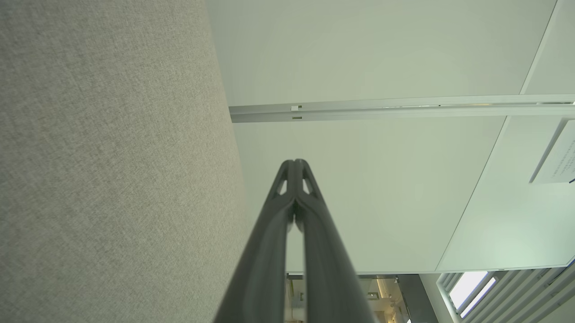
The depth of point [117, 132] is 17 cm.
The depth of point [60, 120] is 13 cm.
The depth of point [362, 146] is 82 cm.
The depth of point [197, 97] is 29 cm.
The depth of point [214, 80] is 36 cm.
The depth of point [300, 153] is 86 cm.
